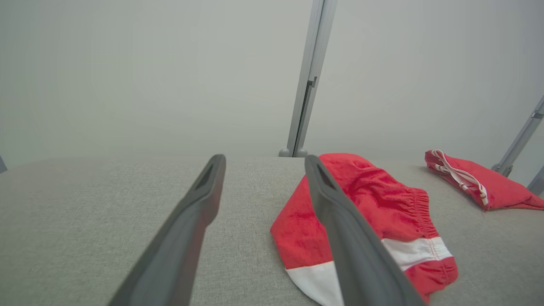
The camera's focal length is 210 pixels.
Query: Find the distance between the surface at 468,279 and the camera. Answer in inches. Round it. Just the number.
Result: 9
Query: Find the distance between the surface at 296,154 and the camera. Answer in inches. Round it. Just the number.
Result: 31
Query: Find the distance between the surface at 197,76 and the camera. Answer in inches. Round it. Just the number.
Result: 24
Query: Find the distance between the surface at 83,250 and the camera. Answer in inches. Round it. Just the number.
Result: 8
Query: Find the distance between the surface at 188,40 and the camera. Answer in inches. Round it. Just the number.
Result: 22
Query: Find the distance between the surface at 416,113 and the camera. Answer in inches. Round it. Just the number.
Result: 30
